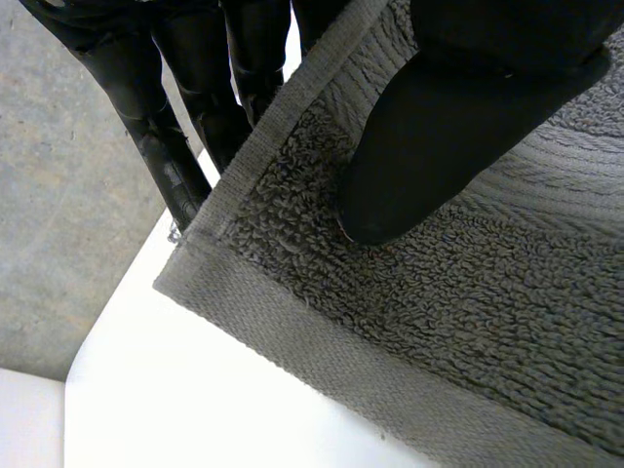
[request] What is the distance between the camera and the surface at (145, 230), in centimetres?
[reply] 57.3 centimetres
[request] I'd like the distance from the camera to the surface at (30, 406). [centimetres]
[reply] 46.7 centimetres
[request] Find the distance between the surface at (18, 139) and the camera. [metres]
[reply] 0.469 metres
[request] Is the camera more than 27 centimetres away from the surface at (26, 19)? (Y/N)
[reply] Y
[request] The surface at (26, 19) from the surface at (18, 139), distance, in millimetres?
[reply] 140 millimetres
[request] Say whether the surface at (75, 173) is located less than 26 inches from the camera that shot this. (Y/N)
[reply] Y
